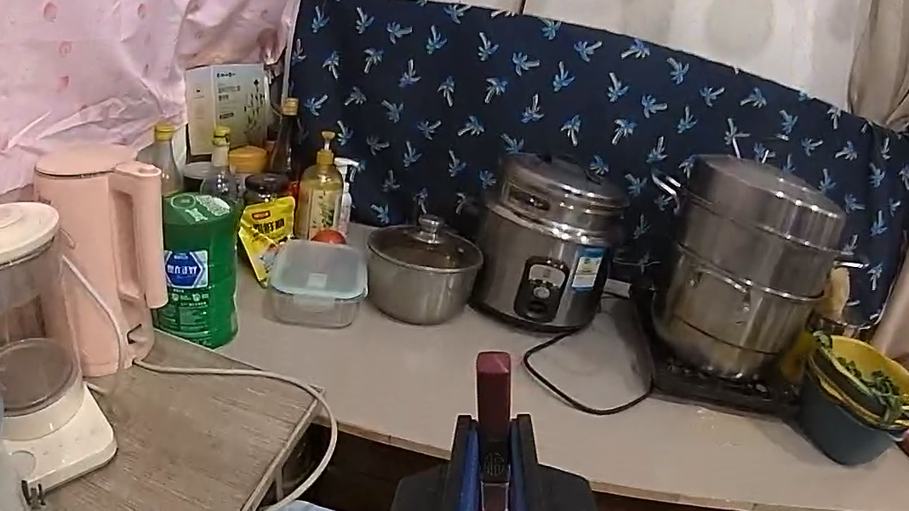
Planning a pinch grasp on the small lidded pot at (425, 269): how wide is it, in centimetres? roughly 17.5 cm
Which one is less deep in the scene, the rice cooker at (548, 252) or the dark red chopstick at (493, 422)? The dark red chopstick sits closer.
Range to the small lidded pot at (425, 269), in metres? Looks like 0.783 m.
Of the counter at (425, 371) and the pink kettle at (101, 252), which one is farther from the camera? It would be the counter.
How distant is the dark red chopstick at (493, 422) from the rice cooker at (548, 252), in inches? Best guess: 27.8 in.
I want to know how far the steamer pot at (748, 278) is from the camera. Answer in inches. About 27.4 in from the camera.
